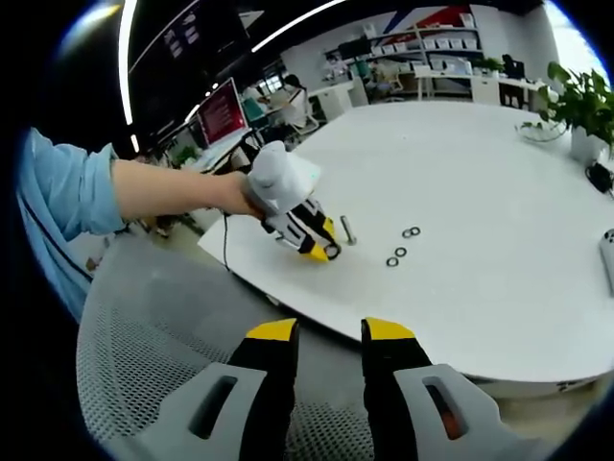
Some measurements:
What distance is the point at (455, 178) from the camera at? Round it.
Answer:
36 cm
What distance is the point at (337, 299) from the camera at? Round it.
Answer:
28 cm
What distance is the point at (473, 195) from the camera at? Round it.
Answer:
31 cm
What distance is the point at (474, 318) from the camera at? Round it.
Answer:
18 cm
